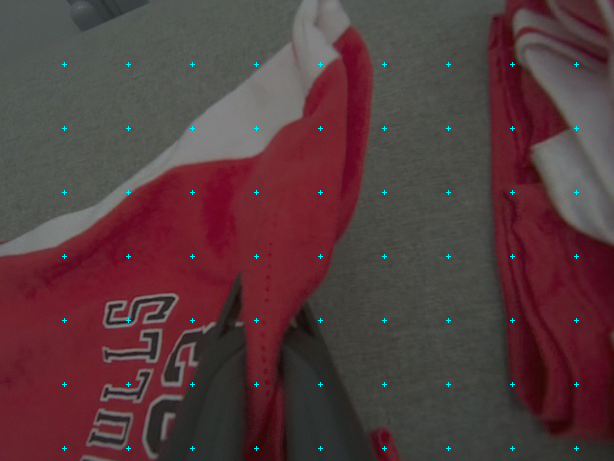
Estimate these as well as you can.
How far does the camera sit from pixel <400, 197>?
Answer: 16 cm.
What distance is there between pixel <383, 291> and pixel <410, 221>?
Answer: 3 cm.
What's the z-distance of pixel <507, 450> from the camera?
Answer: 13 cm.
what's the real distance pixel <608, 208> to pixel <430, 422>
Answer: 9 cm.
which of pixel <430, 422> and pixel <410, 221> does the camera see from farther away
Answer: Pixel <410, 221>.
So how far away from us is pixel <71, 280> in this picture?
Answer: 14 cm.
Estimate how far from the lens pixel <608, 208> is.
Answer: 13 cm.
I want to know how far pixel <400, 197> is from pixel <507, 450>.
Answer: 9 cm.
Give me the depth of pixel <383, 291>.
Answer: 15 cm.
